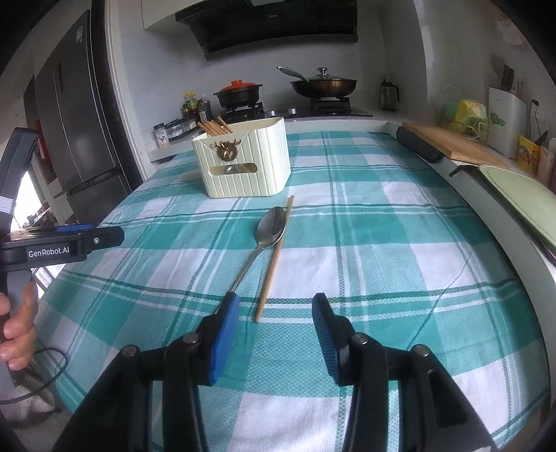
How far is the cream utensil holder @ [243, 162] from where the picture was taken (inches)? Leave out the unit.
13.7
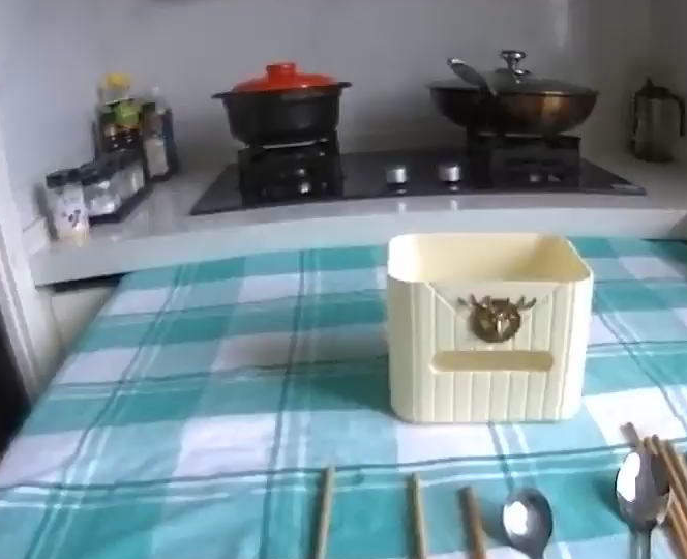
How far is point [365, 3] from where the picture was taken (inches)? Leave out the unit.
53.3
